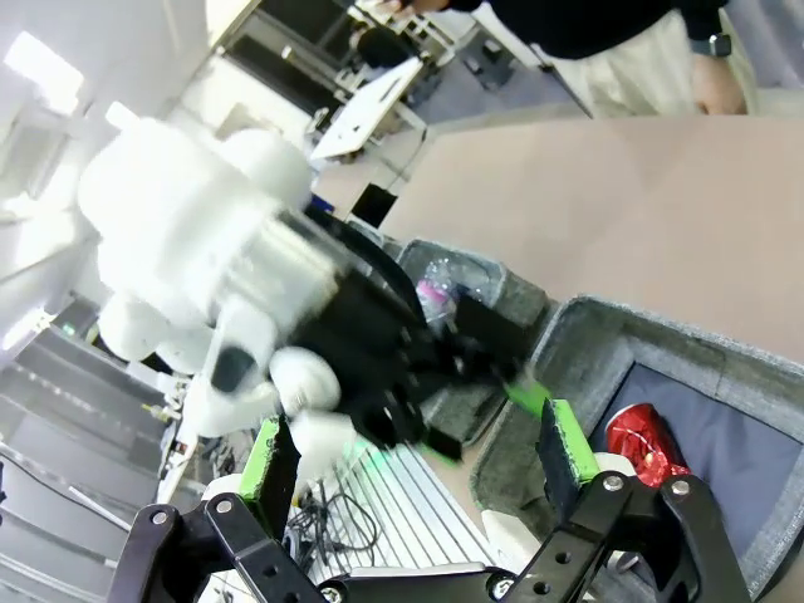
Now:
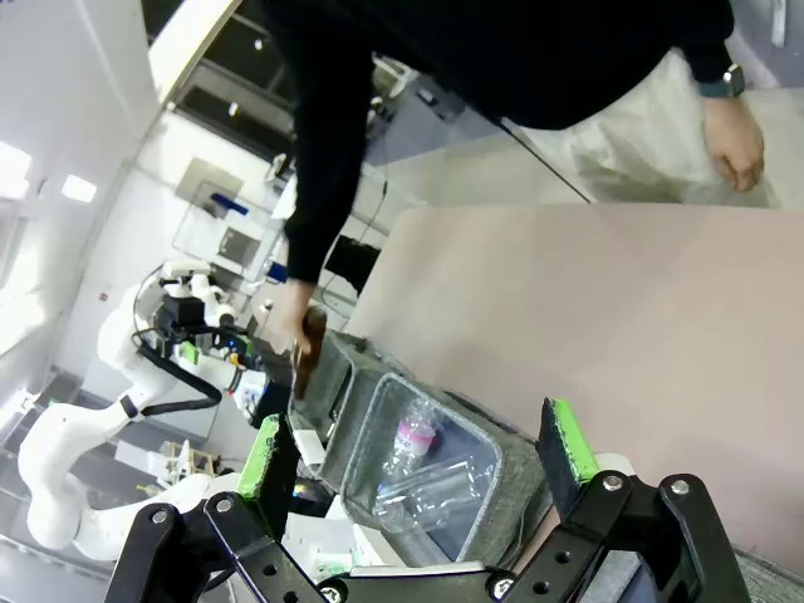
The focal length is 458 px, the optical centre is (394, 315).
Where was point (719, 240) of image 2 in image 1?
[699, 135]
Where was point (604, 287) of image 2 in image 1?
[608, 178]
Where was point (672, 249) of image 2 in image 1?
[663, 144]
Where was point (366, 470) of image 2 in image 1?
hidden
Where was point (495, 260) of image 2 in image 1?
[519, 170]
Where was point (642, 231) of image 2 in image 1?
[641, 135]
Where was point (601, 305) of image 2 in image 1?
[603, 191]
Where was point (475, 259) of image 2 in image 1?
[502, 171]
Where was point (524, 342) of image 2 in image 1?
[537, 228]
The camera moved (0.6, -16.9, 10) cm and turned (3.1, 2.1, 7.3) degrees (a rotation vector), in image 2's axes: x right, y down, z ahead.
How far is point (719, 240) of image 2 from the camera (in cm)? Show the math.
Match in image 1: (699, 135)
Lens distortion: too large to triangulate
Estimated depth ≈ 37.5 cm
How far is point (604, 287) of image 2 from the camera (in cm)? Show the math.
Match in image 1: (608, 178)
Lens distortion: too large to triangulate
Estimated depth ≈ 52.1 cm
